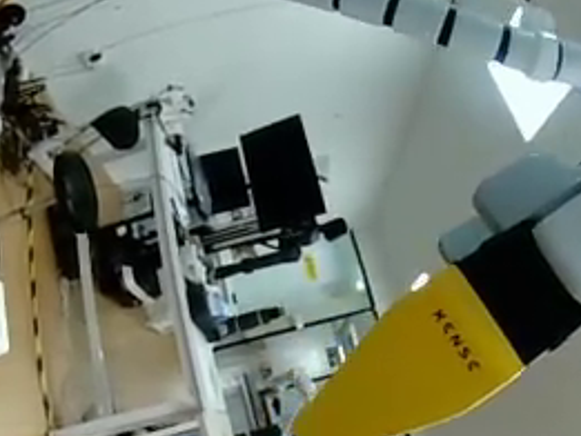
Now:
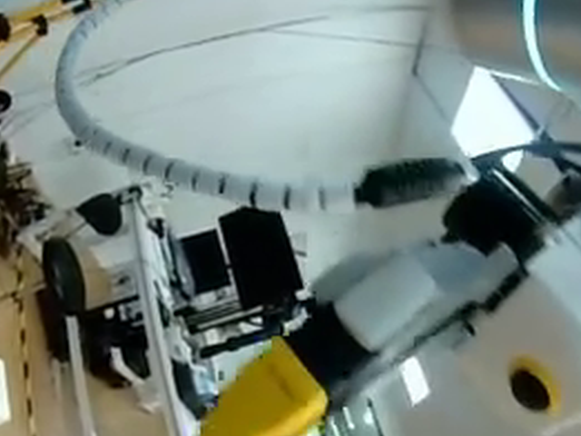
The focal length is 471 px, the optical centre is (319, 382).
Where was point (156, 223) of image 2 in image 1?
[175, 140]
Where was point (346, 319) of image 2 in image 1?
[553, 254]
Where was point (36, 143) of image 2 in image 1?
[50, 58]
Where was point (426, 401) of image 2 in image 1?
hidden
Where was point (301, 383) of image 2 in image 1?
[494, 353]
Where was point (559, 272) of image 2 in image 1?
out of view
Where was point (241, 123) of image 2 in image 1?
[268, 43]
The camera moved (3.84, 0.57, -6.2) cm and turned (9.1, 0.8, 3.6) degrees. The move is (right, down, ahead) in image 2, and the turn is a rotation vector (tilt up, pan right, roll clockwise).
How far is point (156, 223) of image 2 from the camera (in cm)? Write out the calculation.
Match in image 1: (175, 140)
Lens distortion: too large to triangulate
Estimated depth ≈ 227.8 cm
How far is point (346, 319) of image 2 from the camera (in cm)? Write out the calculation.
Match in image 1: (553, 254)
Lens distortion: too large to triangulate
Estimated depth ≈ 15.0 cm
